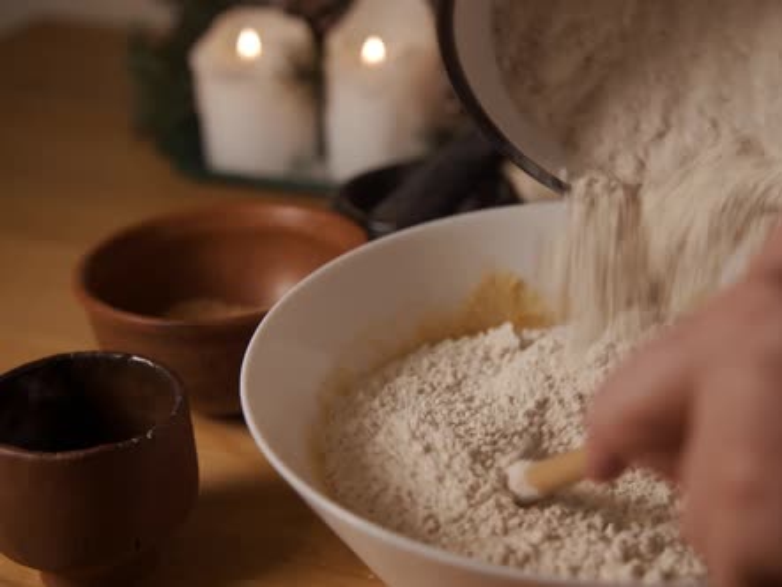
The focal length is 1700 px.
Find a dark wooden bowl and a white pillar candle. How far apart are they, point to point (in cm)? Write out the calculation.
Dark wooden bowl: at (206, 287), depth ≈ 82.1 cm
White pillar candle: at (257, 94), depth ≈ 94.5 cm
Offset in the image plane ≈ 10.8 cm
Depth offset = 94.5 - 82.1 = 12.4 cm
Straight-line distance = √(offset in the image plane² + depth offset²) = √(10.8² + 12.4²) = 16.4 cm
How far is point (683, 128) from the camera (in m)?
0.758
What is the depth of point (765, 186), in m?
0.697
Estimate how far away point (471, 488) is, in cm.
66.4
